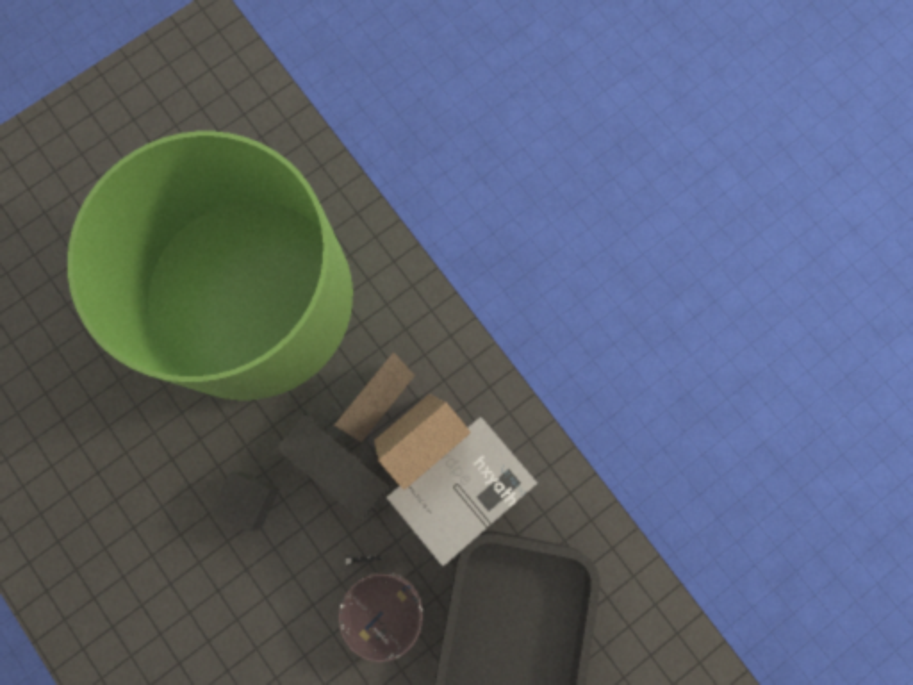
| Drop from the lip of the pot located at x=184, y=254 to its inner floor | 15.9 cm |
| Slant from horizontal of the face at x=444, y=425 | 12° |
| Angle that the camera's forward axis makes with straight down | 10° |
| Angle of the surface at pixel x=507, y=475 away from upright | 90° |
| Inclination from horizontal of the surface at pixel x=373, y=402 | 73° |
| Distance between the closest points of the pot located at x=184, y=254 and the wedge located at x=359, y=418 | 6.1 cm |
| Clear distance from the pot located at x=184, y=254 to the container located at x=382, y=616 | 20.6 cm |
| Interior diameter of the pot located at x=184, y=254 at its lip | 21.8 cm |
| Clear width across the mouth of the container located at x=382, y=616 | 7.7 cm |
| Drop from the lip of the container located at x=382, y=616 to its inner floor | 3.8 cm |
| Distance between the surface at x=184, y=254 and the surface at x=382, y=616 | 43.9 cm |
